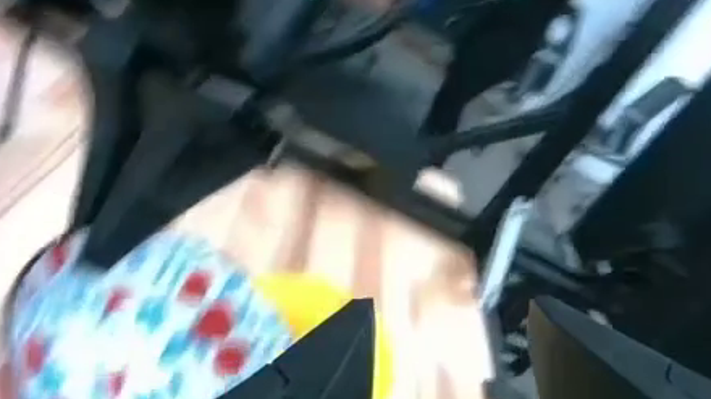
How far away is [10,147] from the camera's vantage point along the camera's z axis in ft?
1.590

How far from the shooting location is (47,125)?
53.1cm

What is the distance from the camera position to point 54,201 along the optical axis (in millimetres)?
462

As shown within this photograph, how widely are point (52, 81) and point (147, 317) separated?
0.453 metres

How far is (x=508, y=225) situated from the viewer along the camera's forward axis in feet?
2.245

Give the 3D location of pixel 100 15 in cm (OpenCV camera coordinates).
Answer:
(-9.3, -6.8, 20.8)

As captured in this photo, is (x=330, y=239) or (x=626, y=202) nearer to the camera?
(x=330, y=239)

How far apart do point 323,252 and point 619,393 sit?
522mm

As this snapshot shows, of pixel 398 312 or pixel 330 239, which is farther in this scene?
pixel 330 239

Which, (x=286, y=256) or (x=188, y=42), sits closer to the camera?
(x=188, y=42)

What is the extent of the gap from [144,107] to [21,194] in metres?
0.324

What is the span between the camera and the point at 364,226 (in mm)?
664

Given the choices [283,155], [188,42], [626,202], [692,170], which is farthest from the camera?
[626,202]

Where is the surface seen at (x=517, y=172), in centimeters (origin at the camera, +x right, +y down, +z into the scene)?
(21.6, -3.6, 68.0)

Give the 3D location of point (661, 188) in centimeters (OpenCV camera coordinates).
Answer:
(163.2, -6.4, 263.7)

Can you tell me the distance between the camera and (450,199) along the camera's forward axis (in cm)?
81.6

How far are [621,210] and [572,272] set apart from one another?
2357mm

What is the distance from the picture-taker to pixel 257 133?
20.3cm

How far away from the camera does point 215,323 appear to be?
24.4 cm

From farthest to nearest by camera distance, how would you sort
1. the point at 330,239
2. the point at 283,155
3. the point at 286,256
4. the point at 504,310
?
1. the point at 504,310
2. the point at 283,155
3. the point at 330,239
4. the point at 286,256

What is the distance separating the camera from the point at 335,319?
0.304ft

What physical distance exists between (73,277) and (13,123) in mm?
383

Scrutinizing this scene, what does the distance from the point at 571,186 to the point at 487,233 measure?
3257 millimetres
